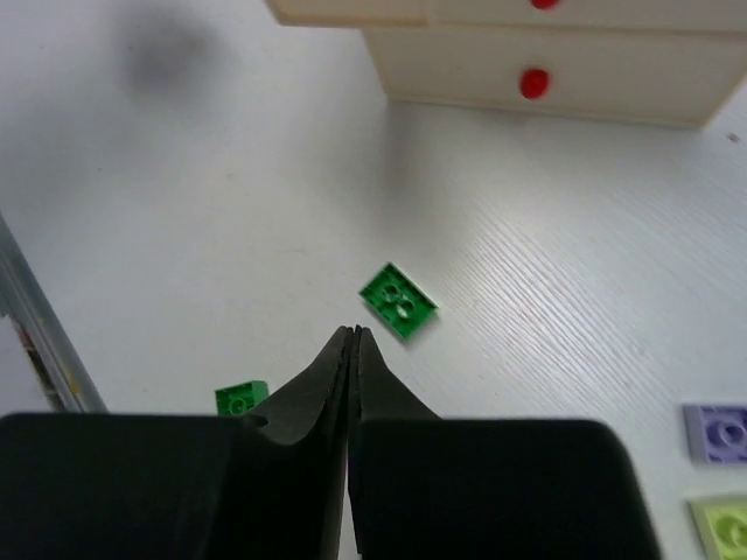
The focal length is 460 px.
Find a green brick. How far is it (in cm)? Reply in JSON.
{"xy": [395, 298], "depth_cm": 31.4}
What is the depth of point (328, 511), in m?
0.069
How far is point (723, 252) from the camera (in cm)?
29.0
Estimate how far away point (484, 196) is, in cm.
33.6
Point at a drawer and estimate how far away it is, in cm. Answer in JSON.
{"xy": [651, 78], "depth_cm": 27.7}
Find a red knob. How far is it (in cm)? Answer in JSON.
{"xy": [535, 78], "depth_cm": 29.8}
